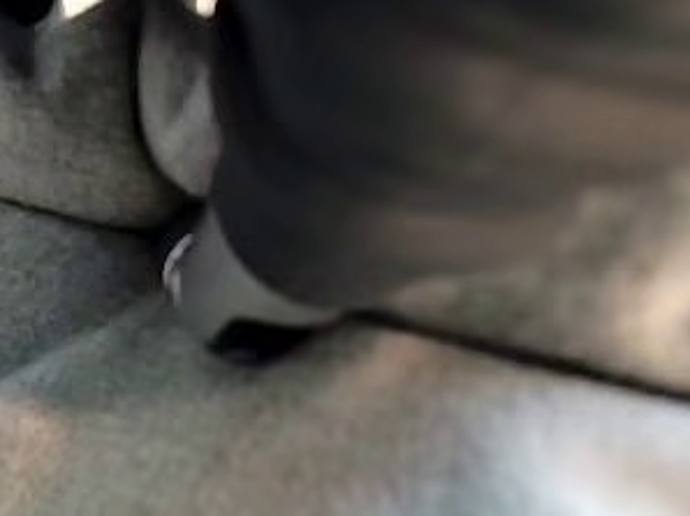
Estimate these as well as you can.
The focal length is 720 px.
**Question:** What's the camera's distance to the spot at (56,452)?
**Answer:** 89 mm.

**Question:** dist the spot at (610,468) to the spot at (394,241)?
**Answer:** 44 mm.

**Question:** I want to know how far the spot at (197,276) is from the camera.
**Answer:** 91 mm.

